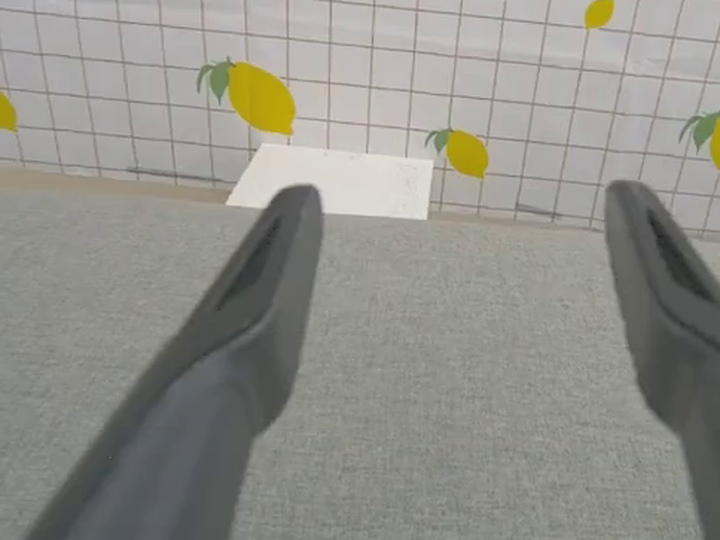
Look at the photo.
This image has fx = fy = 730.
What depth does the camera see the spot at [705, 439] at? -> 72 mm, roughly.
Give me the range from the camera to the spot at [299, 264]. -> Maybe 98 mm.
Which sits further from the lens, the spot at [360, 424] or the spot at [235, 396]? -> That would be the spot at [360, 424].
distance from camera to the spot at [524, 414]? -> Somewhere near 270 mm.
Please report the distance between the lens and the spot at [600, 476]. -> Approximately 247 mm.
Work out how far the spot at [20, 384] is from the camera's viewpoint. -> The spot at [20, 384] sits about 281 mm away.
